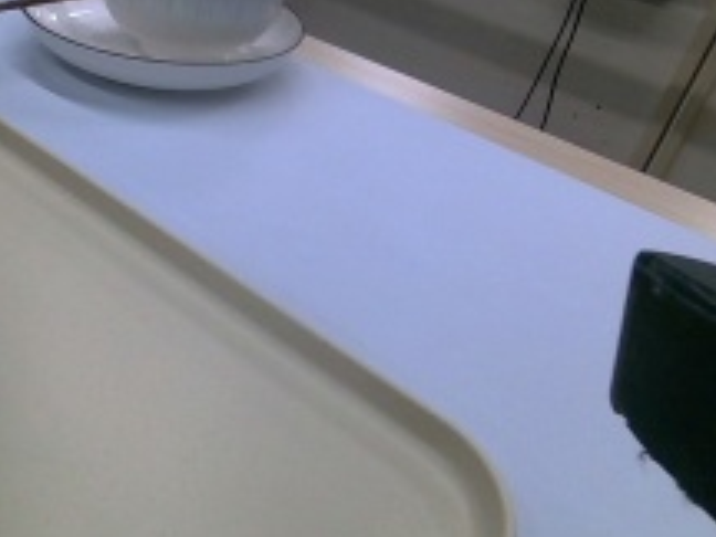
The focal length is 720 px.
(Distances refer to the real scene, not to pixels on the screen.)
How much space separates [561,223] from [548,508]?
0.180 m

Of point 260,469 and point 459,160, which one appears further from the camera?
point 459,160

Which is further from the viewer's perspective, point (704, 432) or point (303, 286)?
point (303, 286)

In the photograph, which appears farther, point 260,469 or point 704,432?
point 260,469

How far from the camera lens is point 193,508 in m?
0.196

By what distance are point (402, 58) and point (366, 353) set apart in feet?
4.654

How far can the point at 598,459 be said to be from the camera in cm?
25.5

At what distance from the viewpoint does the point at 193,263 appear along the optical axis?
0.265m

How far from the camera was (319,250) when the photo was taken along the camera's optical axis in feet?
1.022

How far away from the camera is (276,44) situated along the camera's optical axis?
42.5 cm

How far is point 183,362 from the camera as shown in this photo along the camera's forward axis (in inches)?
9.28

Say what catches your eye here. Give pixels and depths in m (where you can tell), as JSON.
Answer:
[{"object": "white plate", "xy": [84, 41]}, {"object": "beige tray", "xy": [67, 333], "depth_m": 0.232}]

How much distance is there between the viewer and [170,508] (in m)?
0.193

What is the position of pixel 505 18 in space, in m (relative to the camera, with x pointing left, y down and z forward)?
(-0.278, -0.487, 1.449)

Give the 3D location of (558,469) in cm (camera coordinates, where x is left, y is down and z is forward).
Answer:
(-6.1, 6.3, 24.7)

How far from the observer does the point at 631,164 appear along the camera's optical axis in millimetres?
1457

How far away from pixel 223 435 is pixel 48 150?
0.160 m

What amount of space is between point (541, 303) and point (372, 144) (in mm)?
137
